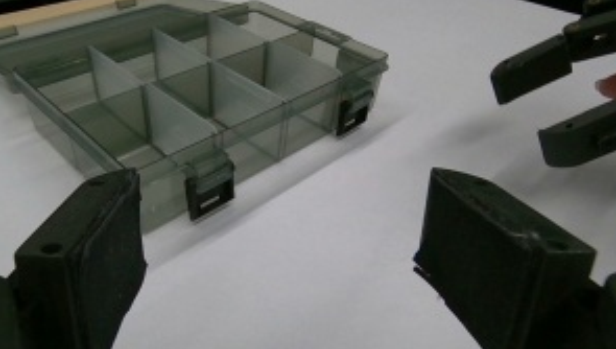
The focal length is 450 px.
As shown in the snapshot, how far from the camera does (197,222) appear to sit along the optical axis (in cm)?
22.4

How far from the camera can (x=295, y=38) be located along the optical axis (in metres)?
0.327

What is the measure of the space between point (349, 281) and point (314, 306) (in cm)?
2.3

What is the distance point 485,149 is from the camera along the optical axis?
0.311 meters

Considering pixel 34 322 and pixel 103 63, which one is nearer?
pixel 34 322

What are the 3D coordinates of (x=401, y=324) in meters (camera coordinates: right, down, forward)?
(0.039, 0.064, 0.193)

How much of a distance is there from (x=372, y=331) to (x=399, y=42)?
317 millimetres

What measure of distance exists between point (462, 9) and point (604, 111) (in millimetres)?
363

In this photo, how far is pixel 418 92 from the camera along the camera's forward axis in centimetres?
36.4

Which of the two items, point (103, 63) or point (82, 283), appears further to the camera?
point (103, 63)

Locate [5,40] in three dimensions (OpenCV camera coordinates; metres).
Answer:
(-0.248, -0.110, 0.350)

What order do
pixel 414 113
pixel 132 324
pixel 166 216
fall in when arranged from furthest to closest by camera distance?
pixel 414 113 > pixel 166 216 > pixel 132 324

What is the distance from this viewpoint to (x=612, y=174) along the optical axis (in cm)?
30.6

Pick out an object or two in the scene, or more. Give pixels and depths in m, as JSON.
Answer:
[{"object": "box", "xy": [178, 86], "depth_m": 0.263}]

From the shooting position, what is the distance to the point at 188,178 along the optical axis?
0.206 m

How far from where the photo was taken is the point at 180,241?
21.3cm

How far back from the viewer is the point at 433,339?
0.624 ft

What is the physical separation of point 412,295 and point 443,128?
0.153 metres
